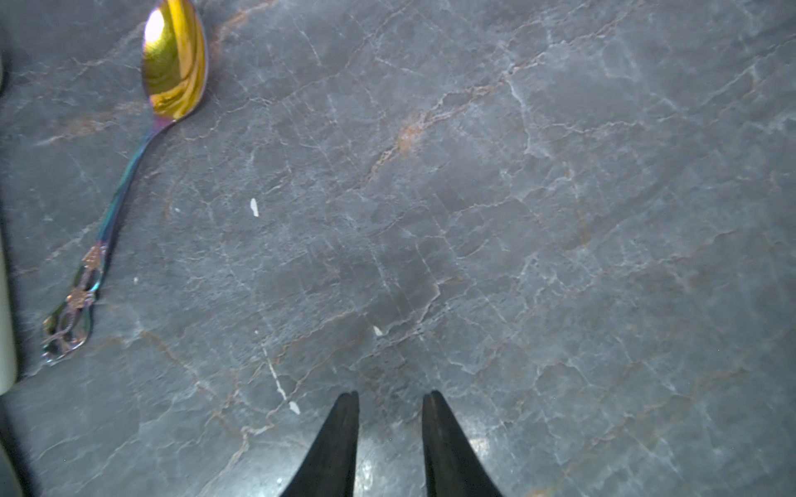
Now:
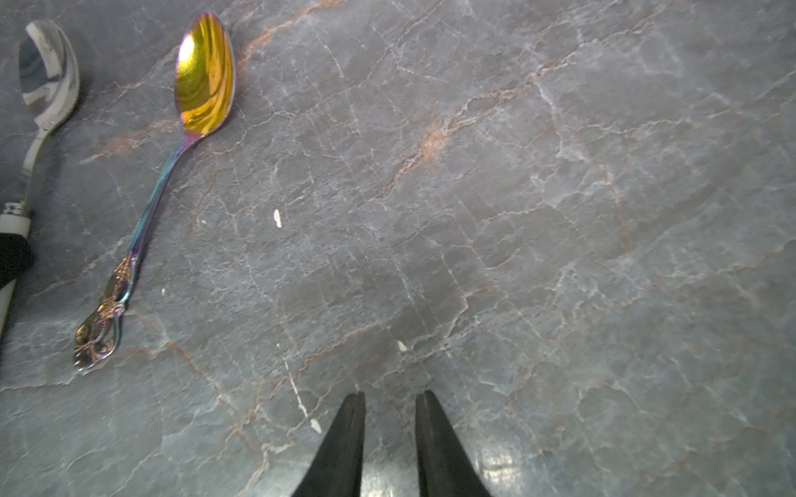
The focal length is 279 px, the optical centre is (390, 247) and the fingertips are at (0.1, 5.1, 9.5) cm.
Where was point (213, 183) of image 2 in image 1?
[186, 170]
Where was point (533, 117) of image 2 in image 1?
[504, 114]
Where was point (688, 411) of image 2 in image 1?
[628, 383]
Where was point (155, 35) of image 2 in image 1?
[118, 8]
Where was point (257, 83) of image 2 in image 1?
[231, 67]
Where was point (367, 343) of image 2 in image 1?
[344, 328]
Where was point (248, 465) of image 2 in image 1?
[228, 447]
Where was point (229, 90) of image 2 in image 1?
[202, 74]
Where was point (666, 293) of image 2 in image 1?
[615, 280]
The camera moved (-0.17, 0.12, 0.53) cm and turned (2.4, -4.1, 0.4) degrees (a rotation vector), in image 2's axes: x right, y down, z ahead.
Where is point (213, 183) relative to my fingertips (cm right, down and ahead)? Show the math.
In image 1: (186, 170)
Lens distortion: small
Without the rotation = (186, 170) rotated by (-2.4, 4.1, -0.4) degrees = (217, 187)
Parallax in x = 217 − 213 = 4 px, too small to triangulate
Depth ≈ 14.3 cm
Right of the camera ≈ -9.1 cm
Down from the camera ≈ -3.1 cm
From the fingertips = (right, down, depth) − fingertips = (-9.1, -3.1, 14.3) − (0.1, 5.1, 9.5) = (-9.2, -8.2, 4.8) cm
Between the fingers? no
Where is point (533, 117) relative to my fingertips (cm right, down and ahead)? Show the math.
In image 1: (504, 114)
Lens distortion: small
Without the rotation = (504, 114) rotated by (-2.4, 4.1, -0.4) degrees = (525, 123)
Parallax in x = 525 − 533 = -8 px, too small to triangulate
Depth ≈ 14.2 cm
Right of the camera ≈ 7.3 cm
Down from the camera ≈ -6.2 cm
From the fingertips = (right, down, depth) − fingertips = (7.3, -6.2, 14.2) − (0.1, 5.1, 9.5) = (7.2, -11.3, 4.7) cm
Between the fingers? no
